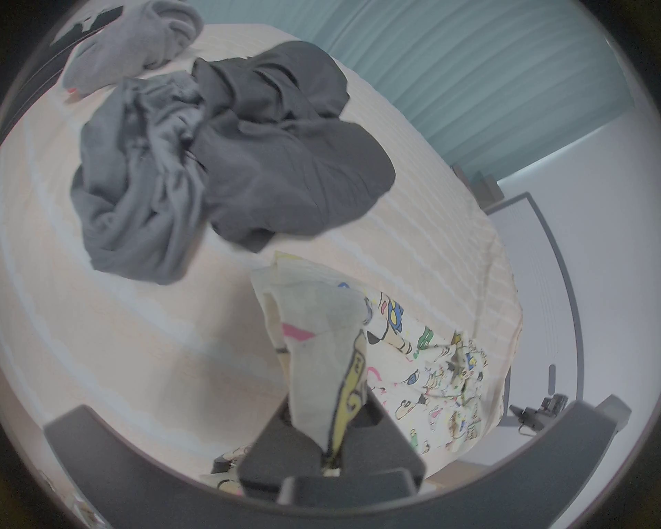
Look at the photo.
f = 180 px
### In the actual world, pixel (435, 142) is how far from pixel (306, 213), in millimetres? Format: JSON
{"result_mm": 1582}

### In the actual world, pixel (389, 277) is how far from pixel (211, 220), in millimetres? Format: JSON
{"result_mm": 219}

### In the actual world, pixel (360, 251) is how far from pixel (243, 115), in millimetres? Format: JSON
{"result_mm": 197}

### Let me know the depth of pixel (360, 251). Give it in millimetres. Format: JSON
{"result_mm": 226}

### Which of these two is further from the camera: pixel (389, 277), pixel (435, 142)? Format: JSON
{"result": "pixel (435, 142)"}

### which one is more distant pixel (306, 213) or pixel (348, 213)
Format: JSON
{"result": "pixel (348, 213)"}

